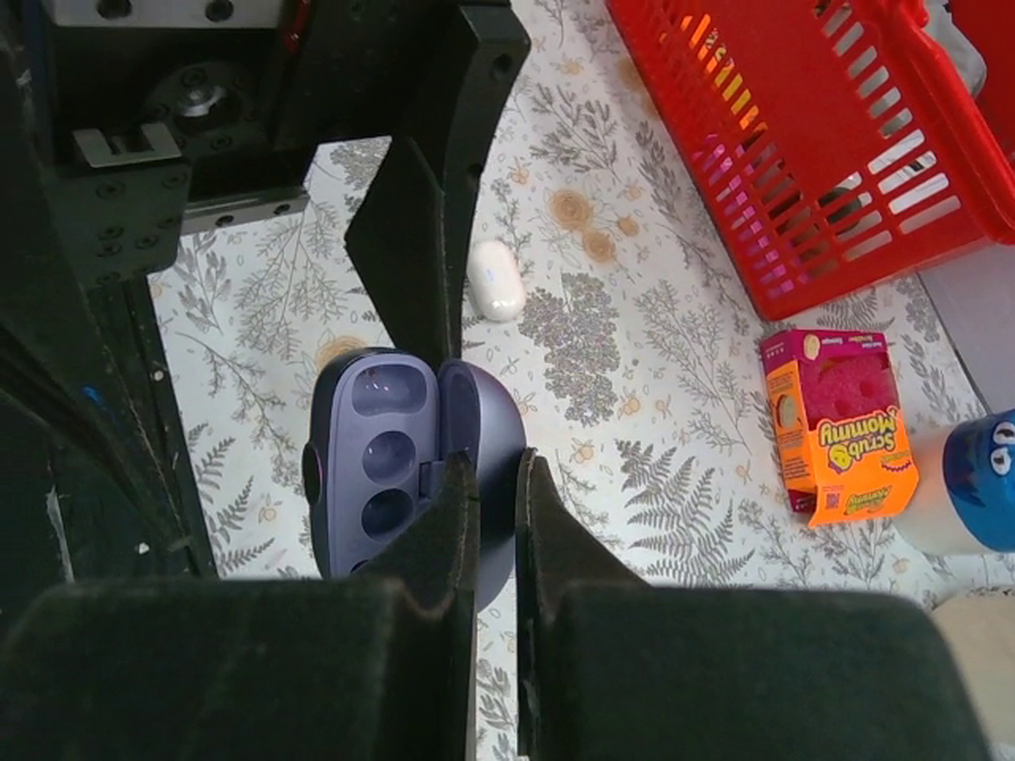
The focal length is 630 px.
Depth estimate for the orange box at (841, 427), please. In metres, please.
I'd say 0.509 metres.

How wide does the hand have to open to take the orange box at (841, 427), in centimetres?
It's about 10.9 centimetres across.

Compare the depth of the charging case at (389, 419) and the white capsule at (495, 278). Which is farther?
Probably the white capsule.

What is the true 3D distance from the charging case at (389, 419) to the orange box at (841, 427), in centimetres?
Roughly 47.3 centimetres in a straight line.

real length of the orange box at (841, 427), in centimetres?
Looks like 16.0 centimetres.

